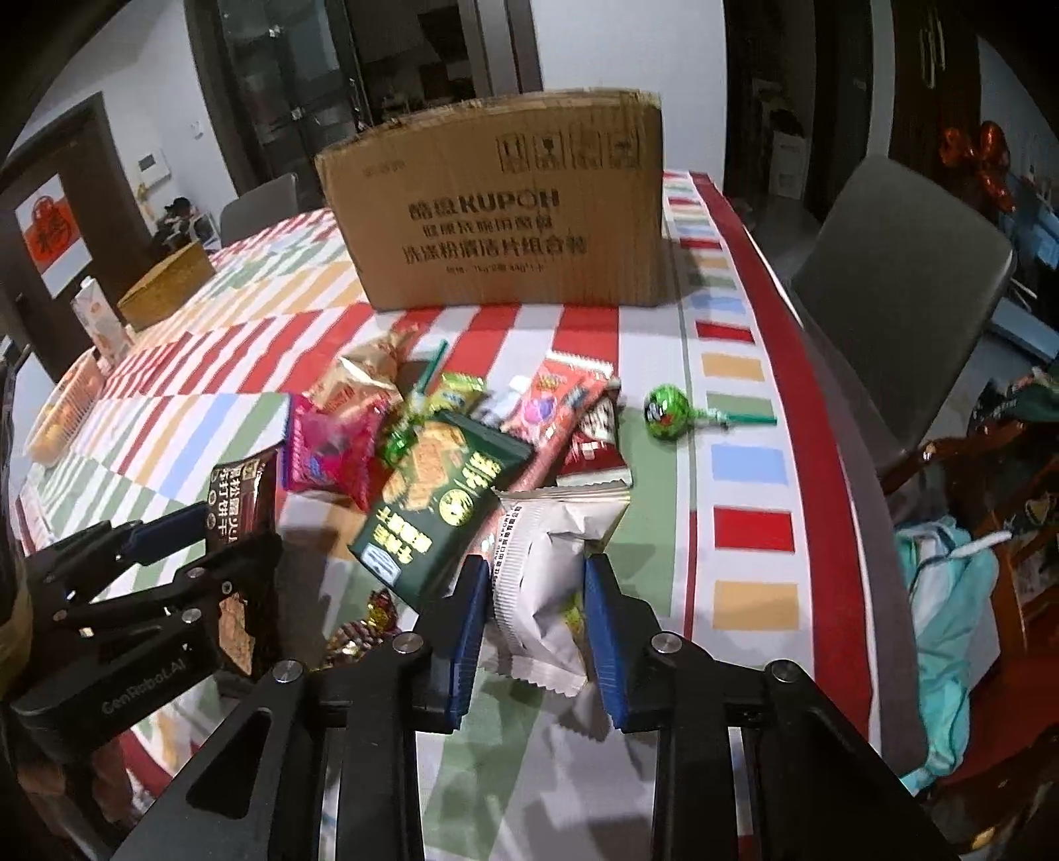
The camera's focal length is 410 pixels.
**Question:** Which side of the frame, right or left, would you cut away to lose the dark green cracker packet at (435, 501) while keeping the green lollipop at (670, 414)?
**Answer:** left

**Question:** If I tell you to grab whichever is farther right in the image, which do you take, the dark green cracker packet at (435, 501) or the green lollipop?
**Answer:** the green lollipop

